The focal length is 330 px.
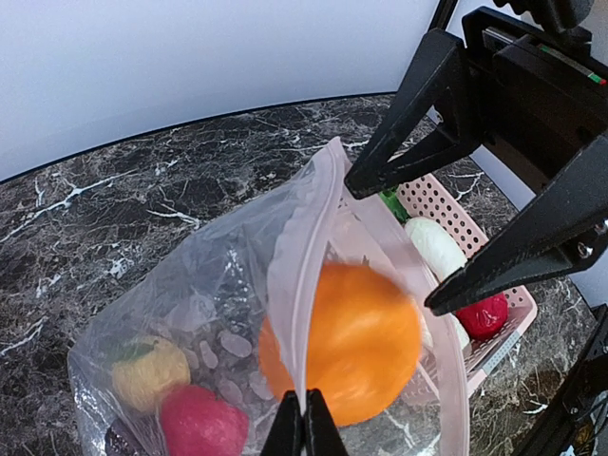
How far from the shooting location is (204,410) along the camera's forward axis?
22.1 centimetres

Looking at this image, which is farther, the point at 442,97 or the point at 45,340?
the point at 45,340

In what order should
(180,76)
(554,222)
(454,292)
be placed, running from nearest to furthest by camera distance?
(554,222)
(454,292)
(180,76)

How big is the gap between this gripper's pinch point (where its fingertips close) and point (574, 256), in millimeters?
113

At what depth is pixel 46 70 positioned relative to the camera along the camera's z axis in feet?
1.145

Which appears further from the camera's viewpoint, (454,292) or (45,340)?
(45,340)

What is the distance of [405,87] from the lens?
4.70 inches

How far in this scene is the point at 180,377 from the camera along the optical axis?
250mm

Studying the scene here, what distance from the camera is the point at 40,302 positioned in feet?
1.029

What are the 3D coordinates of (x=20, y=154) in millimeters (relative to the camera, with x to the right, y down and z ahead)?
(-476, -129, 413)

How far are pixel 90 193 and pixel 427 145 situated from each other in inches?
18.23

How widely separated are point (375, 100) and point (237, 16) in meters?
0.385

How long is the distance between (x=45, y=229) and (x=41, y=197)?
0.229 ft

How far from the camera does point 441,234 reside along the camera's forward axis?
0.417m

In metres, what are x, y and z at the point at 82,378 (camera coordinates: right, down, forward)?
(-0.230, 0.160, 0.273)

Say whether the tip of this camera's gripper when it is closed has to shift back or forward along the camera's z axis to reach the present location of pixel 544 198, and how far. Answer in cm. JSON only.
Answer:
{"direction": "back", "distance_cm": 1.9}

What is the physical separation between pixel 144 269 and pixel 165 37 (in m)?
0.355

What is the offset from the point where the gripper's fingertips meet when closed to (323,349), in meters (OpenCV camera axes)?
(0.007, -0.011, 0.019)

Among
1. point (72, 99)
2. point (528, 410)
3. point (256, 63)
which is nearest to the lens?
point (528, 410)

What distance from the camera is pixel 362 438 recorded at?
0.974ft

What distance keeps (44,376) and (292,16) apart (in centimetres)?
65.7

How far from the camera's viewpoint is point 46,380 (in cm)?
26.4

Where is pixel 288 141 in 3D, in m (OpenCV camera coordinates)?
(-0.013, -0.154, 0.558)

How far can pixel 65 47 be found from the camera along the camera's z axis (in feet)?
1.124

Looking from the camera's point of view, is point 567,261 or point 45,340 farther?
point 45,340

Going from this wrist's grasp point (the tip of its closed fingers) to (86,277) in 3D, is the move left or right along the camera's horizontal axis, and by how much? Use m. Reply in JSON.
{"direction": "left", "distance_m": 0.264}

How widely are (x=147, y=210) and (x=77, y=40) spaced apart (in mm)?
285
